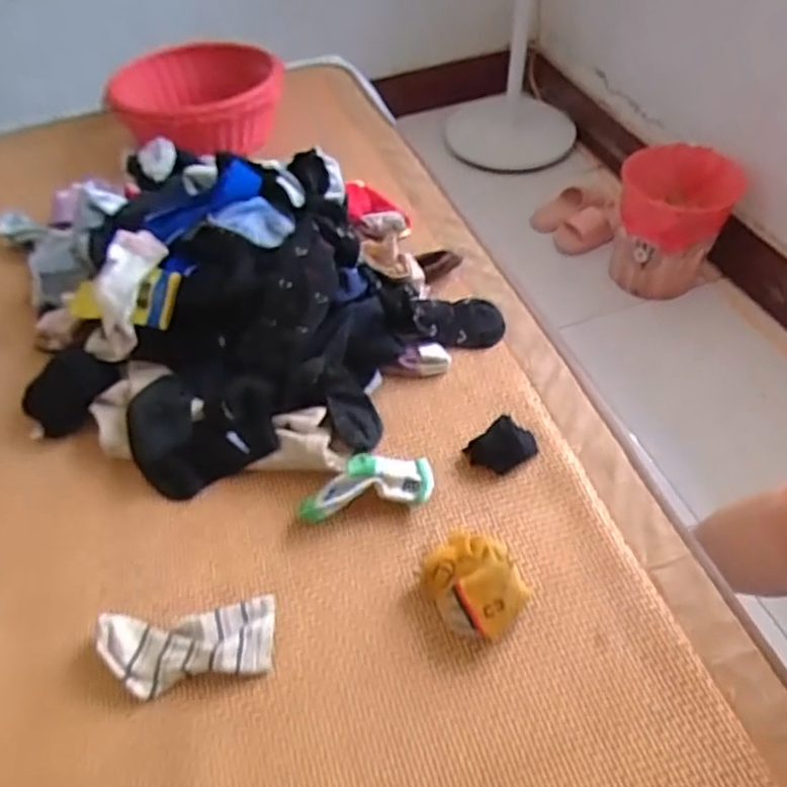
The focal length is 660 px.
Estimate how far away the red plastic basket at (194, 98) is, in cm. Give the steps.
Edges: (104, 95), (280, 99)
Real span ≈ 29.5 cm
Apparent span = sqrt((280 - 104)^2 + (99 - 95)^2) = 176 px
Depth = focal length * real span / apparent span = 660 * 29.5 / 176 = 110.6 cm
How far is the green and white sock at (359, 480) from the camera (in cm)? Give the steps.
Edges: (302, 502), (434, 480)
Real span ≈ 13.2 cm
Apparent span = sqrt((434 - 302)^2 + (502 - 480)^2) = 134 px
Depth = focal length * real span / apparent span = 660 * 13.2 / 134 = 65.0 cm
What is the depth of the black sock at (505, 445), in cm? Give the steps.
Edges: (473, 466), (521, 426)
Real span ≈ 6.3 cm
Apparent span = sqrt((521 - 473)^2 + (466 - 426)^2) = 62 px
Depth = focal length * real span / apparent span = 660 * 6.3 / 62 = 67.1 cm
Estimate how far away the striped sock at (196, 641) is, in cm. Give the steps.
Edges: (96, 652), (275, 632)
Real span ≈ 15.6 cm
Apparent span = sqrt((275 - 96)^2 + (652 - 632)^2) = 180 px
Depth = focal length * real span / apparent span = 660 * 15.6 / 180 = 57.2 cm
